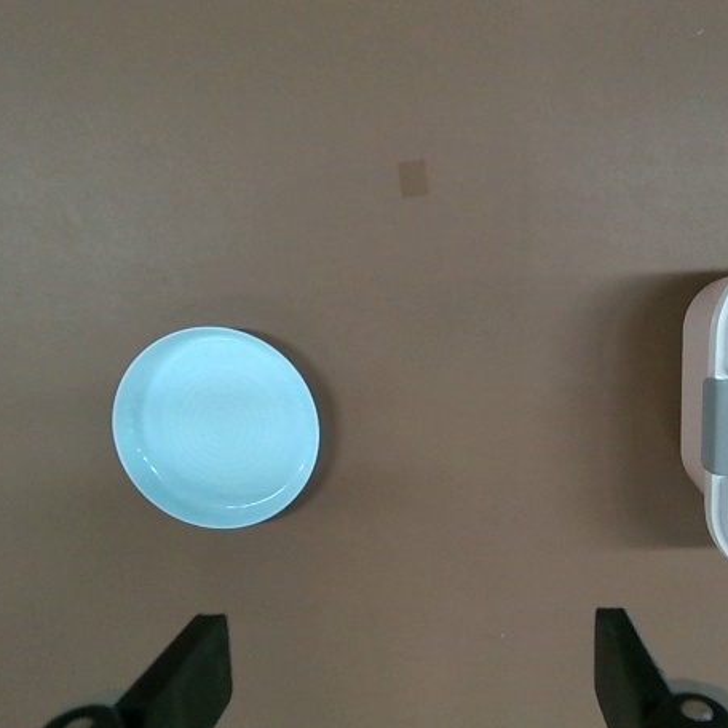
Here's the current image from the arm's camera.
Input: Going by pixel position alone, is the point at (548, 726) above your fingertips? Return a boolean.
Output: False
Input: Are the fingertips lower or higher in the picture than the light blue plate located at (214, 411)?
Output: Lower
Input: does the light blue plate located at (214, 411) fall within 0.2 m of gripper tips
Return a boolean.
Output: False
